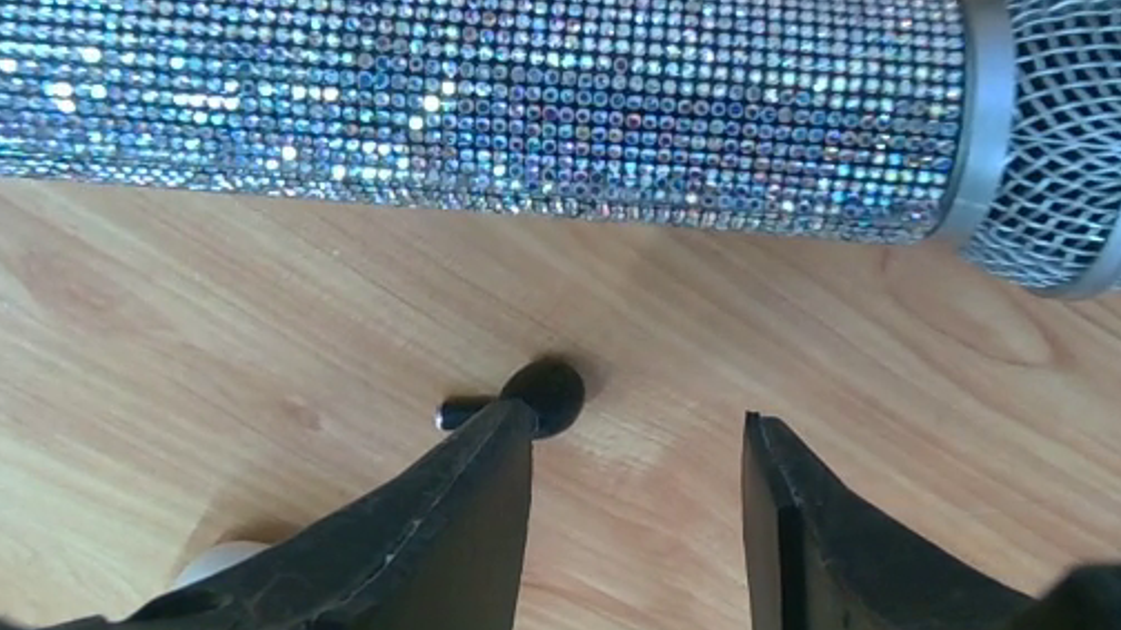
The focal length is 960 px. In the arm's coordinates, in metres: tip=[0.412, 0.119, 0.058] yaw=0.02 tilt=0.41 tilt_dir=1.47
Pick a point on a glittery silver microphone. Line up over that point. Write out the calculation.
Glittery silver microphone: at (1030, 116)
Spot straight below the gripper: (631, 303)
Offset right in the picture ≈ 0.053 m
Offset up in the picture ≈ 0.049 m
Picture right, in the arm's axes = (cos(yaw), sin(yaw)) = (cos(0.02), sin(0.02)) = (1.000, 0.020)
Picture up, in the arm's axes = (-sin(yaw), cos(yaw)) = (-0.020, 1.000)
Move = offset right × picture right + offset up × picture up = 0.053 × (1.000, 0.020) + 0.049 × (-0.020, 1.000) = (0.052, 0.050) m
New position = tip + move = (0.412, 0.119) + (0.052, 0.050) = (0.464, 0.169) m
Length of the move = √(0.052² + 0.050²) = 0.072 m
Lined up to begin with (within 0.02 m)? 0.072 ≥ 0.02, so no
